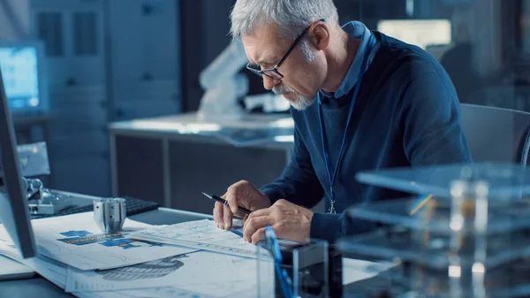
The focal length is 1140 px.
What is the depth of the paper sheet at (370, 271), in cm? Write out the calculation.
Opposite edges: (342, 264), (394, 264)
True size ≈ 8.9 cm
Size in the image = 394 - 342 = 52 px
Depth = focal length · true size / size in the image = 1140 · 8.9 / 52 = 195.1 cm
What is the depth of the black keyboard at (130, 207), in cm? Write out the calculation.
Opposite edges: (31, 215), (145, 211)
True size ≈ 26.7 cm
Size in the image = √((145 - 31)² + (215 - 211)²) = 114 px
Depth = focal length · true size / size in the image = 1140 · 26.7 / 114 = 267.0 cm
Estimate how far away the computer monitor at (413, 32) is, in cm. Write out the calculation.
Opposite edges: (377, 29), (451, 29)
True size ≈ 31.3 cm
Size in the image = 451 - 377 = 74 px
Depth = focal length · true size / size in the image = 1140 · 31.3 / 74 = 482.2 cm
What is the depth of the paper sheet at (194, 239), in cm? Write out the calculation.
Opposite edges: (132, 234), (255, 255)
True size ≈ 25.8 cm
Size in the image = √((255 - 132)² + (255 - 234)²) = 125 px
Depth = focal length · true size / size in the image = 1140 · 25.8 / 125 = 235.3 cm
